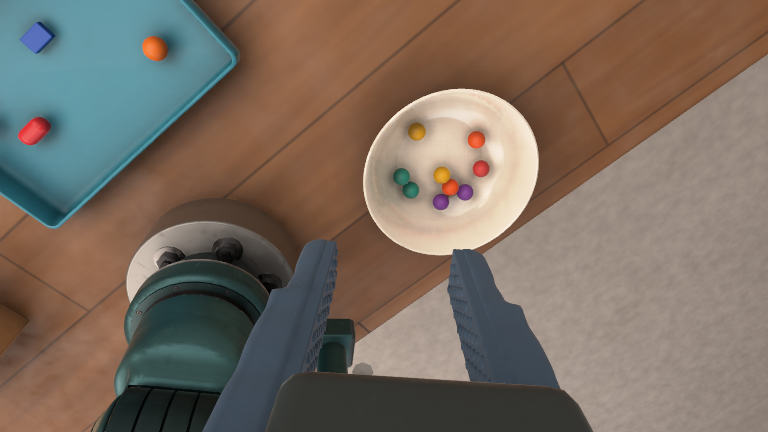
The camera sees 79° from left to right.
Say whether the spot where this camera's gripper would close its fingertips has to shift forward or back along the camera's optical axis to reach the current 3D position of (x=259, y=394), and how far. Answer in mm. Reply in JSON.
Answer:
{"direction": "back", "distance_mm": 79}

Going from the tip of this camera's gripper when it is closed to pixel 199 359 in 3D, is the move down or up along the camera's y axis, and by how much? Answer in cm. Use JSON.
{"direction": "down", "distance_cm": 7.8}

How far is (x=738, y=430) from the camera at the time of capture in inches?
84.53

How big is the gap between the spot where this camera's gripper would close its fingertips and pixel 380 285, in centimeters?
33.2

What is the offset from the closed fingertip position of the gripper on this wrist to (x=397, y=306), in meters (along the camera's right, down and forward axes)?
(0.011, 0.082, 0.343)

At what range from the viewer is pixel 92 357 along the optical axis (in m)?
0.490

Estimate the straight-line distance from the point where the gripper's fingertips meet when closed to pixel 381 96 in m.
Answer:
0.264

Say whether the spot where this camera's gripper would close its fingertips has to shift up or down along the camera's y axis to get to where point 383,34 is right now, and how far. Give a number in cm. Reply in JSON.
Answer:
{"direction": "up", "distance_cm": 16.6}

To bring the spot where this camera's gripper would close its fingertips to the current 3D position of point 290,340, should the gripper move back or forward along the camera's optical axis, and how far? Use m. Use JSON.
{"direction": "back", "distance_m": 0.062}

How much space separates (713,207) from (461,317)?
1.754 meters

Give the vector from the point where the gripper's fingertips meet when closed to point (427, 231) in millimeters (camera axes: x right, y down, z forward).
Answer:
(38, -3, 270)

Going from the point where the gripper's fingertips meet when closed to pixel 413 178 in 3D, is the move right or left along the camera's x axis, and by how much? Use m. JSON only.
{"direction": "right", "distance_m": 0.024}

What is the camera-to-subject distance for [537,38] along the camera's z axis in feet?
1.298

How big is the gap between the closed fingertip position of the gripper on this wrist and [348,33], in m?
0.267

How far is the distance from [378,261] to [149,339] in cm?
23.1

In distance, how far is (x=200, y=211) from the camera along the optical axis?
400 mm

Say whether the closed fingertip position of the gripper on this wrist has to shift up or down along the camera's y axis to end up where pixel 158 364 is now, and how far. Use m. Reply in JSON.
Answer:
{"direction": "down", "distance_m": 0.078}

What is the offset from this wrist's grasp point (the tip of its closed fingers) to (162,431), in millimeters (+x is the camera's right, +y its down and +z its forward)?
(-125, 101, 88)

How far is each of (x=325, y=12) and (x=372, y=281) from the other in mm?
264

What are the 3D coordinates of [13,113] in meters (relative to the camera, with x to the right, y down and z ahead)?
(-0.294, -0.081, 0.368)
